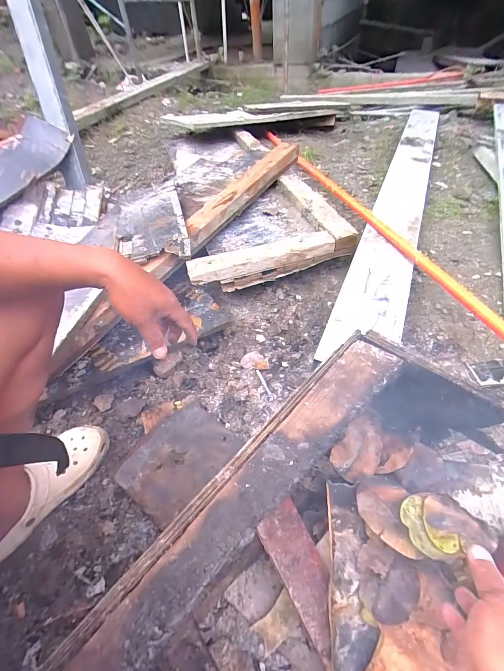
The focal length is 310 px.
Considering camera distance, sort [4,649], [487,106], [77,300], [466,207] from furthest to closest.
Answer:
[487,106]
[466,207]
[77,300]
[4,649]

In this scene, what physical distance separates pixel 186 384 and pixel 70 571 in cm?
39.4

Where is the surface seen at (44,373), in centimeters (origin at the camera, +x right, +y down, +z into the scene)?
(-29.1, 5.4, 43.8)

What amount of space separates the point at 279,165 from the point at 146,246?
23.61 inches

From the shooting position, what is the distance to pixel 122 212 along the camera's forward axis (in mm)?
1059

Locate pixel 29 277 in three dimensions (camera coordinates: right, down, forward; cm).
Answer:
(-25.2, -6.6, 35.4)

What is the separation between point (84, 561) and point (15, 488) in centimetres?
16.9

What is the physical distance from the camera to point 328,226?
3.111 feet

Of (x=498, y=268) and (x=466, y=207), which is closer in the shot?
(x=498, y=268)

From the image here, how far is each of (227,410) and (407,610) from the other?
453 millimetres

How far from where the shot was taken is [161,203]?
1036 mm

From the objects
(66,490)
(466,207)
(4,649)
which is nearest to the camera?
(4,649)

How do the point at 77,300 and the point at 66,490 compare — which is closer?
the point at 66,490

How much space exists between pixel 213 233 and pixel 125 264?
64.0cm

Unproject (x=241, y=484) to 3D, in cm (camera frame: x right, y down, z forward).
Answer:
(-1.1, 15.9, 33.3)

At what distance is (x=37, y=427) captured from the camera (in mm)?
709

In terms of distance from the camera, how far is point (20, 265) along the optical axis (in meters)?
0.342

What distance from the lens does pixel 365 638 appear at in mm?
396

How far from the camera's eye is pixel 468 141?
1729 millimetres

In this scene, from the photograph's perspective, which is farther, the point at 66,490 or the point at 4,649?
the point at 66,490

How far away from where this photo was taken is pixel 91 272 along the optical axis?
36.3cm

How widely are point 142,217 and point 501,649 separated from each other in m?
1.130

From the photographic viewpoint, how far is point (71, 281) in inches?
14.60
